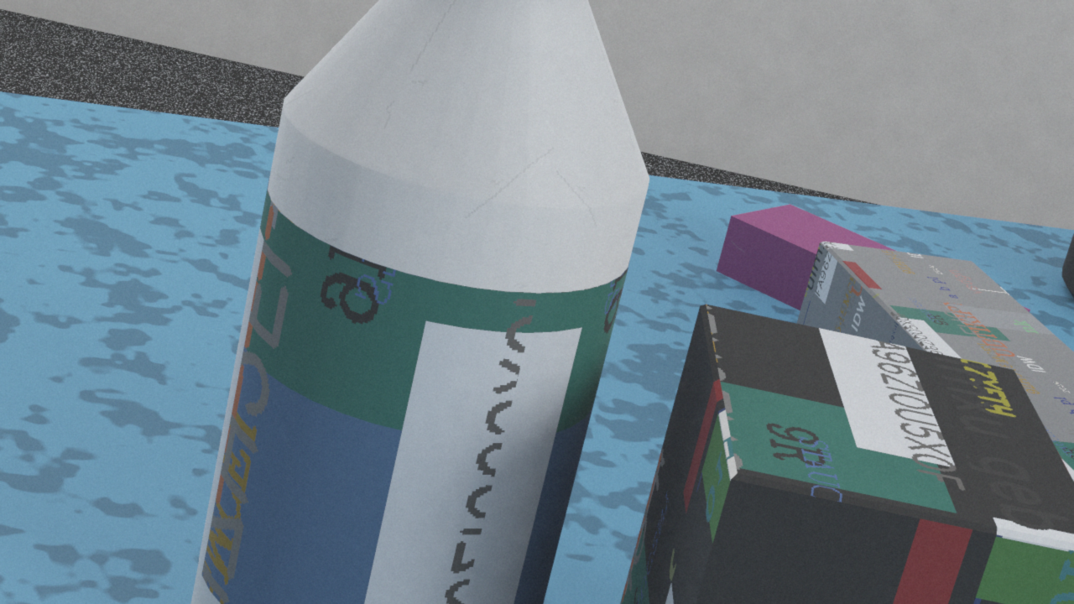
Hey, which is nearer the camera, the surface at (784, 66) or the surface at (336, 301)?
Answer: surface at (336, 301)
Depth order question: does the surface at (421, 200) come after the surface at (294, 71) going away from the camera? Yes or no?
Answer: No
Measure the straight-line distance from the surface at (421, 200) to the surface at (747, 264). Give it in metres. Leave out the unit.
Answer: 0.307
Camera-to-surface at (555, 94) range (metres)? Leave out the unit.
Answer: 0.314
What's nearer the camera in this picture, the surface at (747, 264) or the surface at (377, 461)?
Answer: surface at (377, 461)
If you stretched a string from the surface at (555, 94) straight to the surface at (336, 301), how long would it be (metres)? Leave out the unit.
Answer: 0.046
